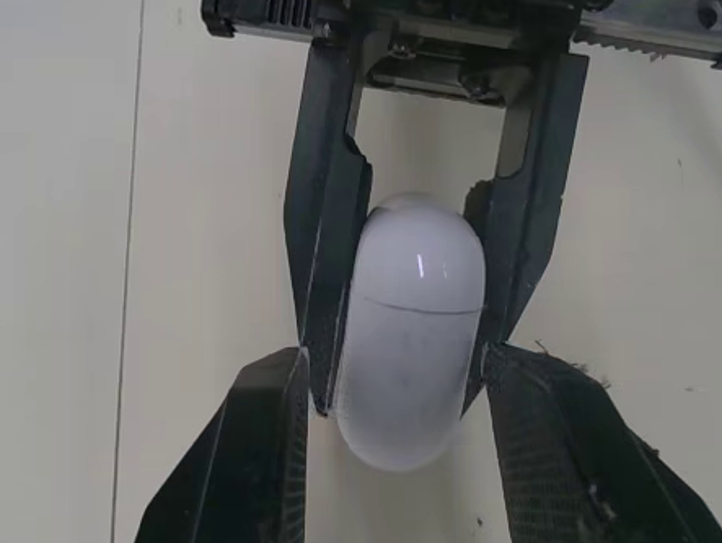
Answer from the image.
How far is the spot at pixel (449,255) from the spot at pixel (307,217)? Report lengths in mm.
Approx. 29mm.
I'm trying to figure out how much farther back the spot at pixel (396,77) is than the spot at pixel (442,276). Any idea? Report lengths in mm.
Approx. 41mm.
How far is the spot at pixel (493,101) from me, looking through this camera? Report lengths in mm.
Approx. 142mm.
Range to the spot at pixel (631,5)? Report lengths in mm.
Approx. 121mm.
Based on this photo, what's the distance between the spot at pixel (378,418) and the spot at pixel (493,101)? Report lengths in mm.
Approx. 76mm.
